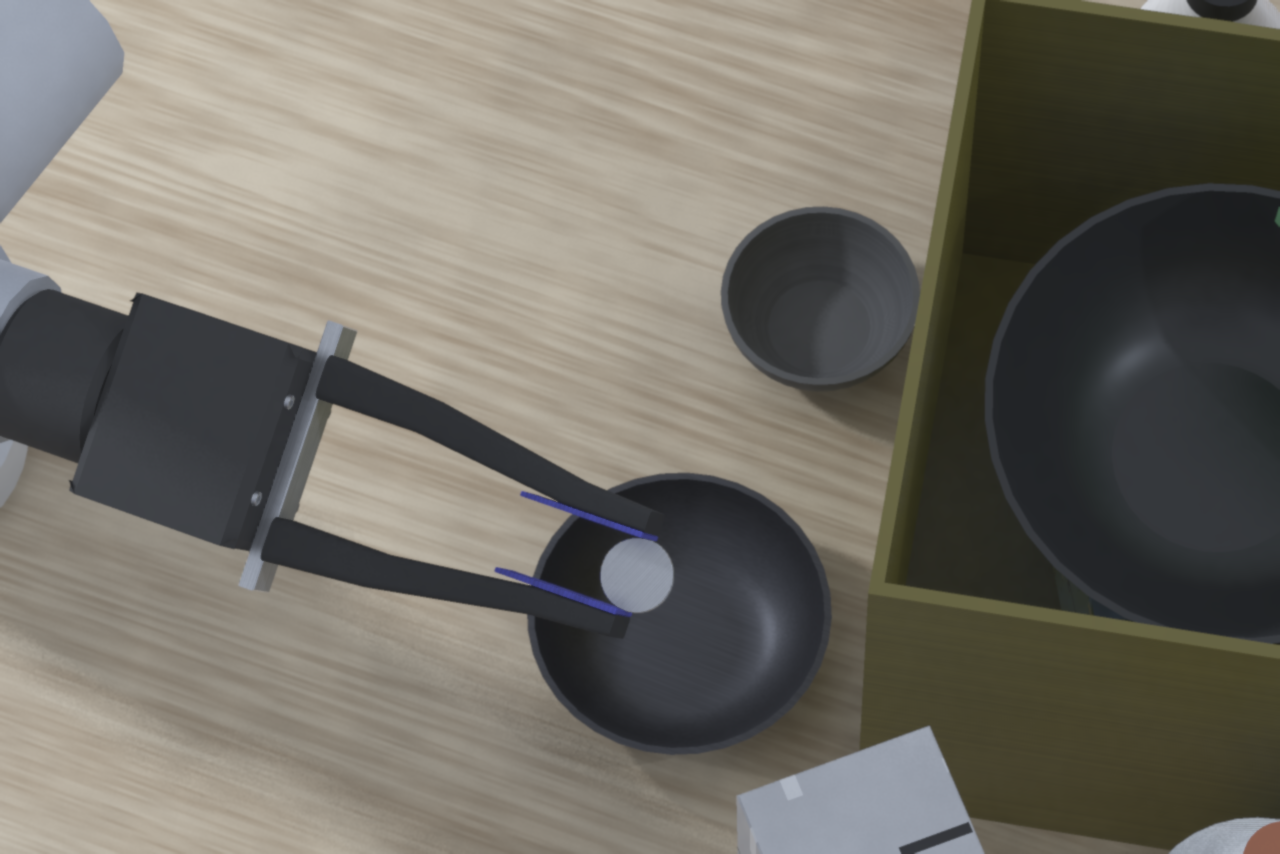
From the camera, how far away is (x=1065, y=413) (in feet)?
5.520

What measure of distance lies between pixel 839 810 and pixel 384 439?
1.238ft

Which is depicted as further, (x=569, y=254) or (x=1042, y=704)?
(x=569, y=254)

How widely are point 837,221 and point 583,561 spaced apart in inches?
7.38

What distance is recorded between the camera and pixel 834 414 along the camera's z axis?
1823 millimetres

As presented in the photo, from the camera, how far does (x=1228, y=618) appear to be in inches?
64.56

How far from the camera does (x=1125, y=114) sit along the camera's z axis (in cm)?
171.5

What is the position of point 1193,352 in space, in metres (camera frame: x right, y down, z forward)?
(0.221, -0.030, 1.700)

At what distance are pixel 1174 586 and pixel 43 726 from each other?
475mm

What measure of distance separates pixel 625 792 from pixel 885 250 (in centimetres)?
26.2

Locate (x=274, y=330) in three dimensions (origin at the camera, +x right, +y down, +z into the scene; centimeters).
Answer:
(-15.9, -4.2, 184.7)

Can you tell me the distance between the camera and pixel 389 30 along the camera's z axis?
190.9cm

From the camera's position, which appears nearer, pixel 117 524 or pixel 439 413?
pixel 439 413

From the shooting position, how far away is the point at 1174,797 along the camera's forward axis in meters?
1.681

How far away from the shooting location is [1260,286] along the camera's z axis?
5.558ft

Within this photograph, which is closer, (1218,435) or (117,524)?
(1218,435)

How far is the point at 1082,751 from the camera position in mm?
1654
